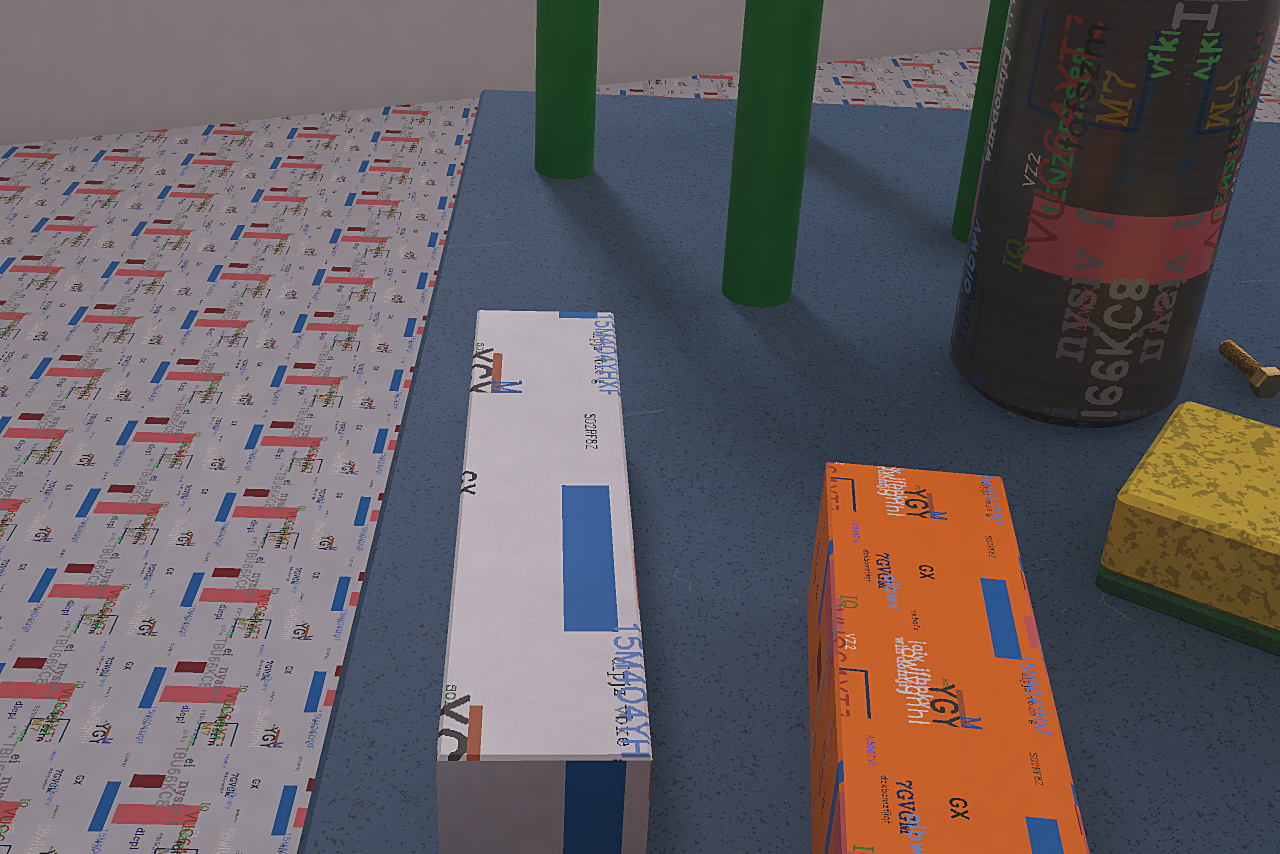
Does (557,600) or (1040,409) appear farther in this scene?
(1040,409)

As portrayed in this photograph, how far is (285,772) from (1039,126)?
1280 millimetres

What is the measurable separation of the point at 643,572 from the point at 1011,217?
6.19 inches

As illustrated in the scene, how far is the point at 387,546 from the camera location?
385mm

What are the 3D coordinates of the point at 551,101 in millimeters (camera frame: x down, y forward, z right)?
(-134, 601, -36)

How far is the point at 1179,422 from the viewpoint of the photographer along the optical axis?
400mm

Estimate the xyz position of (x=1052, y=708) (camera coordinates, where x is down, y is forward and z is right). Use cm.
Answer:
(5.3, 27.7, 7.8)

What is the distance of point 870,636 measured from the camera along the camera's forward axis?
29.3 cm

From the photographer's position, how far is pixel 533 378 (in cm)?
39.2

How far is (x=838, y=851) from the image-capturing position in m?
0.250

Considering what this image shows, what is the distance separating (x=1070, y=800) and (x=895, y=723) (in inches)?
1.32

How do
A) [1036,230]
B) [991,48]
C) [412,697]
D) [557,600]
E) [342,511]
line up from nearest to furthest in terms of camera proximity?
[557,600], [412,697], [1036,230], [991,48], [342,511]

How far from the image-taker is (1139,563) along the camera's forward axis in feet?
1.222

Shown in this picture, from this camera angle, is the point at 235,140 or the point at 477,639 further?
the point at 235,140

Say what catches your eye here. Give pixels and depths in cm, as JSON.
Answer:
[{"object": "box", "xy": [544, 603], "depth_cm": 30.8}]

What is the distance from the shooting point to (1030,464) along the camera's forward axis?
0.436 m

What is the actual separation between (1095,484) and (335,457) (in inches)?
67.24

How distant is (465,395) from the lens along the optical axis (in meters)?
0.455
